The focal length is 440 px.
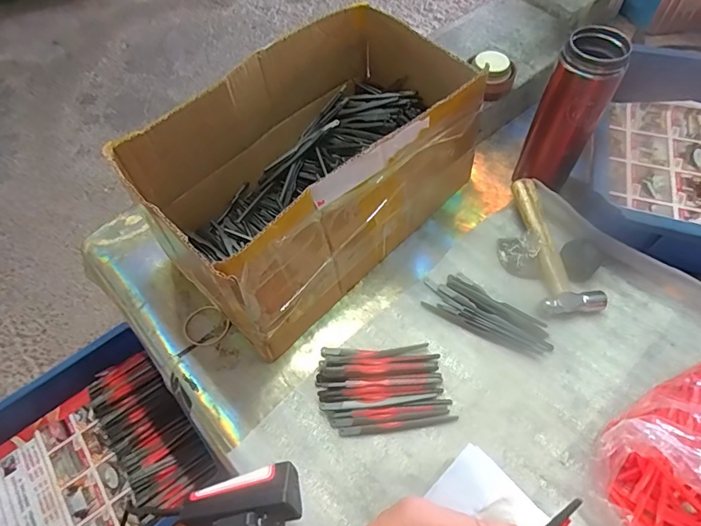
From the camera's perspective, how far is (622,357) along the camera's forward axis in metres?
0.412

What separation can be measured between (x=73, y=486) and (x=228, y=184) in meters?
0.495

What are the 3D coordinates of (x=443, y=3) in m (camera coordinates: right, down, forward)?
(0.361, -1.008, 1.719)

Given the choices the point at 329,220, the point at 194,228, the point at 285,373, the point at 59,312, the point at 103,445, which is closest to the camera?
the point at 329,220

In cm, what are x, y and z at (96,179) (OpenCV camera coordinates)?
(-70.4, -23.3, 123.7)

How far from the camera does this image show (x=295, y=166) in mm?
511

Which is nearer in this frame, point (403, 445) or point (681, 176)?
point (403, 445)

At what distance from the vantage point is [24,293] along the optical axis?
1.090 meters

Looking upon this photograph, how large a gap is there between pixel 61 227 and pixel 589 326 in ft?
4.211

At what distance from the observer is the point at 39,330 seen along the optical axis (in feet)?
3.399

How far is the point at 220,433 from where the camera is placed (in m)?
0.394

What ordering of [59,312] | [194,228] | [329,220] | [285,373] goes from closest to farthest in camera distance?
1. [329,220]
2. [285,373]
3. [194,228]
4. [59,312]

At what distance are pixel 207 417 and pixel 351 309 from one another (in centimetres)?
16.5

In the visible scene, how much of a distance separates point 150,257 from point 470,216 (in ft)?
1.182

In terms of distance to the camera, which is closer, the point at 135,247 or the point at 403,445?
the point at 403,445

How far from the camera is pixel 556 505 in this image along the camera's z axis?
13.92 inches

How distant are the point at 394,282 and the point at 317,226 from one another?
0.133 metres

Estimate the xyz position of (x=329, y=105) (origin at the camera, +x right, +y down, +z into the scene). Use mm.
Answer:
(-25, -188, 531)

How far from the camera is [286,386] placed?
1.345 ft

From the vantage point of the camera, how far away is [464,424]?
15.27 inches

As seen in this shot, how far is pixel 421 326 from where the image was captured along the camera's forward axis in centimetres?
43.6

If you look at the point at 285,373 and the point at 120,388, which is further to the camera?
the point at 120,388

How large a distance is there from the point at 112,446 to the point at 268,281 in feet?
1.548
